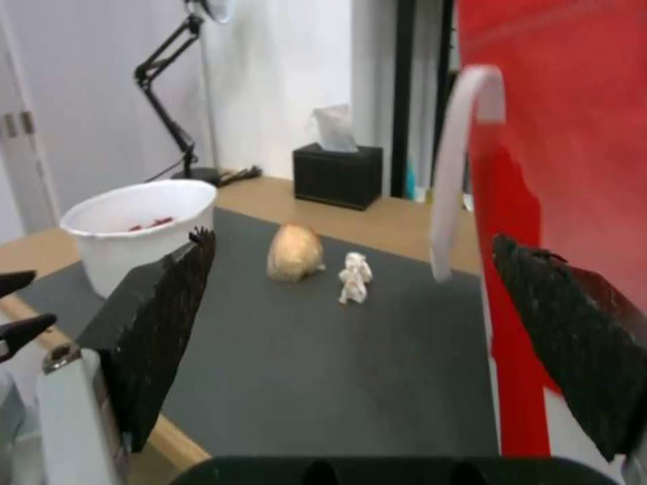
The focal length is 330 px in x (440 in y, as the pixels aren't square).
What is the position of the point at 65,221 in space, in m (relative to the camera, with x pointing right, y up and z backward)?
(-0.379, 0.023, -0.475)

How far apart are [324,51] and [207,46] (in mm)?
442

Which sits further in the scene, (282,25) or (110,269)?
(282,25)

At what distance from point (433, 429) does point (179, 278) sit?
29.3 cm

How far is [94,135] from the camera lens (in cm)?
106.5

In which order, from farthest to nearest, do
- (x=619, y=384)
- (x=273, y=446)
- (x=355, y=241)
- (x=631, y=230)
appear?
(x=355, y=241) → (x=273, y=446) → (x=631, y=230) → (x=619, y=384)

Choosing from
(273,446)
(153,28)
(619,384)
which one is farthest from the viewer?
(153,28)

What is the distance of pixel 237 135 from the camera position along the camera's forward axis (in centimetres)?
110.1

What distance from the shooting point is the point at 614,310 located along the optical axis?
7.8 cm

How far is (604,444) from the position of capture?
76mm

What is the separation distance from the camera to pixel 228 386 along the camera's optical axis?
367 millimetres

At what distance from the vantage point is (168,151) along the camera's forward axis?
1.180m

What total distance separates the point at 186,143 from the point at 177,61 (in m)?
0.259

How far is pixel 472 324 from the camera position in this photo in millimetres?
441

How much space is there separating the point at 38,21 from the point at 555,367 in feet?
4.198

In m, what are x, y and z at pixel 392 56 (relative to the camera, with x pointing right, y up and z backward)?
(0.205, 0.429, -1.008)

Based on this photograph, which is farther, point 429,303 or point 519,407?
point 429,303

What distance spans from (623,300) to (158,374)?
4.64 inches

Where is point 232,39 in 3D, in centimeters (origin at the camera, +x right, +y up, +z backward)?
(-28.4, 46.7, -100.2)

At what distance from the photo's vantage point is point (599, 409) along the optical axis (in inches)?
3.04

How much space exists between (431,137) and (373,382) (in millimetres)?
1129

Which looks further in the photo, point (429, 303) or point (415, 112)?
point (415, 112)

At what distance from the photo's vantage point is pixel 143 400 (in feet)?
0.254
